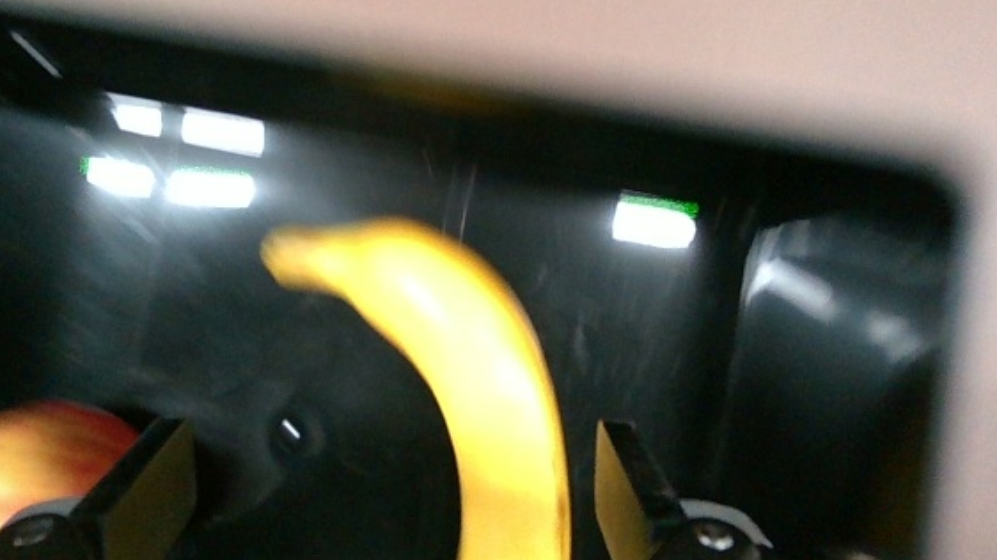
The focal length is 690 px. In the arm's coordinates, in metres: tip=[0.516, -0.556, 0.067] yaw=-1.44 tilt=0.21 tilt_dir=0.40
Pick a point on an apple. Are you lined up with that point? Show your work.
Apple: pixel (36, 452)
Spot straight below the gripper: (422, 402)
Offset right in the picture ~ -0.105 m
Offset up in the picture ~ -0.004 m
Picture right, in the arm's axes = (cos(yaw), sin(yaw)) = (cos(-1.44), sin(-1.44)) = (0.130, -0.991)
Picture up, in the arm's axes = (-sin(yaw), cos(yaw)) = (0.991, 0.130)
Move = offset right * picture right + offset up * picture up = -0.105 * (0.130, -0.991) + (-0.004) * (0.991, 0.130) = (-0.018, 0.104) m
New position = tip + move = (0.516, -0.556) + (-0.018, 0.104) = (0.498, -0.452) m
Distance to move = sqrt((-0.018)**2 + 0.104**2) = 0.106 m
Lined up (within 0.02 m)? 0.106 >= 0.02, so no
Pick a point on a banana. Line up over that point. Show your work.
Banana: pixel (423, 289)
Spot straight below the gripper: (422, 402)
Offset right in the picture ~ 0.007 m
Offset up in the picture ~ 0.040 m
Picture right, in the arm's axes = (cos(yaw), sin(yaw)) = (cos(-1.44), sin(-1.44)) = (0.130, -0.991)
Picture up, in the arm's axes = (-sin(yaw), cos(yaw)) = (0.991, 0.130)
Move = offset right * picture right + offset up * picture up = 0.007 * (0.130, -0.991) + 0.040 * (0.991, 0.130) = (0.041, -0.002) m
New position = tip + move = (0.516, -0.556) + (0.041, -0.002) = (0.557, -0.558) m
Distance to move = sqrt(0.041**2 + (-0.002)**2) = 0.041 m
Lined up to begin with (within 0.02 m)? 0.041 >= 0.02, so no
